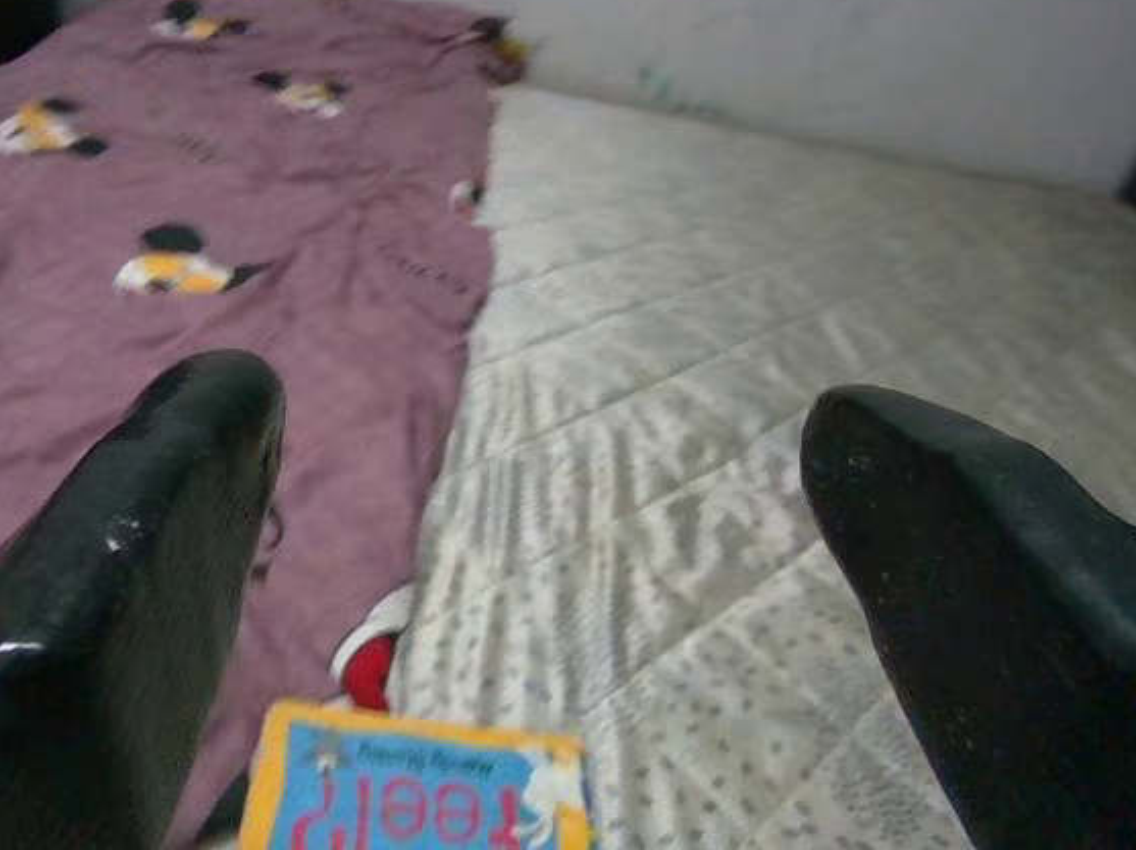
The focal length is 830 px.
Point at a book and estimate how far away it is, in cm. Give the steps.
Pixel: (345, 779)
Edges: (253, 775), (584, 775)
Size in pixels = 584 − 253 = 331 px
Physical size ≈ 16.1 cm
Depth = focal length × physical size / size in pixels = 830 × 16.1 / 331 = 40.4 cm
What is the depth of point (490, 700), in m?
0.452
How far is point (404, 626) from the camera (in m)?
0.465
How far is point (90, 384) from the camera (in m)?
0.570
